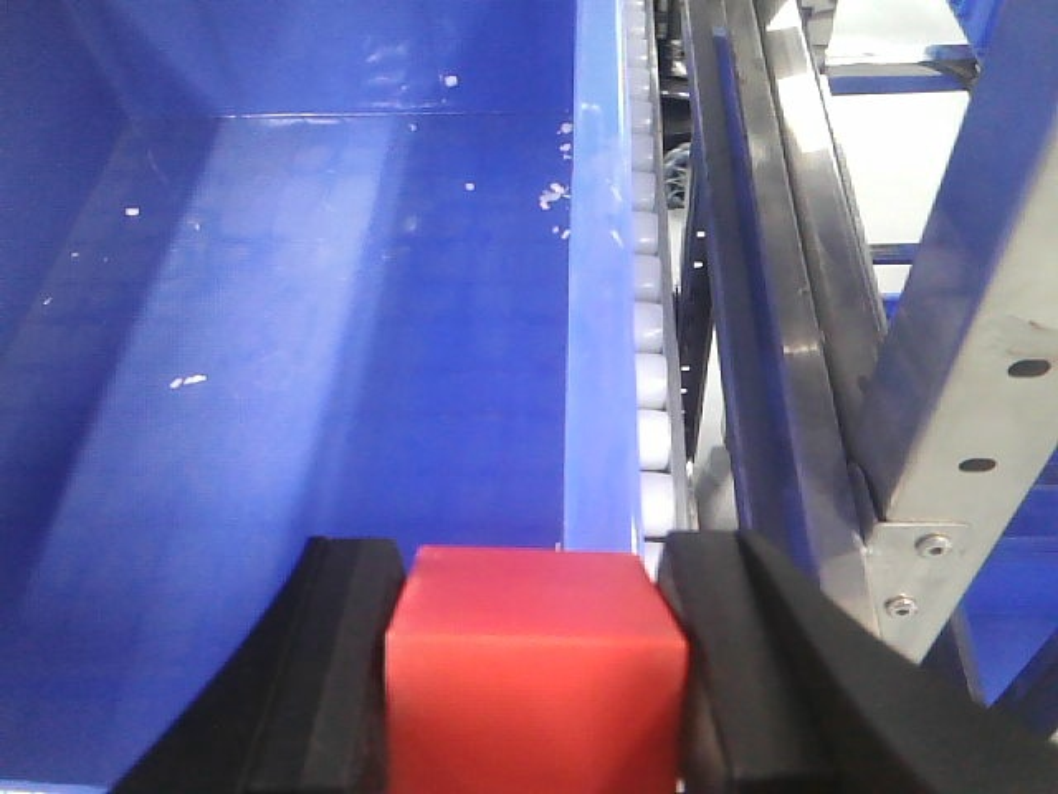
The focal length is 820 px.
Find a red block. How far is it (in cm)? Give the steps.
Location: (533, 664)
Opposite edges: (384, 669), (686, 669)
Size in the image = 686 - 384 = 302 px
Real size ≈ 3.5 cm
Distance = focal length × real size / size in the image = 820 × 3.5 / 302 = 9.5 cm
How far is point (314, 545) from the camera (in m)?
0.110
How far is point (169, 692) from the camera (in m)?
0.344
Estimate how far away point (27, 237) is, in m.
0.474
